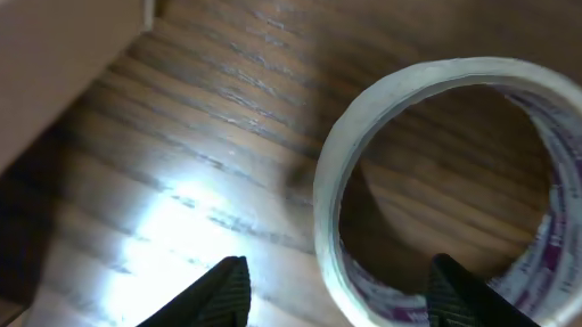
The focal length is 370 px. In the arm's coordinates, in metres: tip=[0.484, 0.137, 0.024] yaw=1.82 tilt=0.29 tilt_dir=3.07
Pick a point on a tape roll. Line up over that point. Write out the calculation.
Tape roll: at (551, 281)
Spot straight below the gripper: (333, 266)
Gap right in the picture ≈ 0.070 m
Gap up in the picture ≈ -0.010 m
Picture right, in the arm's axes = (cos(yaw), sin(yaw)) = (cos(1.82), sin(1.82)) = (-0.247, 0.969)
Picture up, in the arm's axes = (-sin(yaw), cos(yaw)) = (-0.969, -0.247)
Move = gap right × picture right + gap up × picture up = 0.070 × (-0.247, 0.969) + (-0.010) × (-0.969, -0.247) = (-0.008, 0.070) m
Goal = tip + move = (0.484, 0.137) + (-0.008, 0.070) = (0.476, 0.207) m
Distance to move = √((-0.008)² + 0.070²) = 0.070 m
Lined up before the move (within 0.02 m)? 0.070 ≥ 0.02, so no
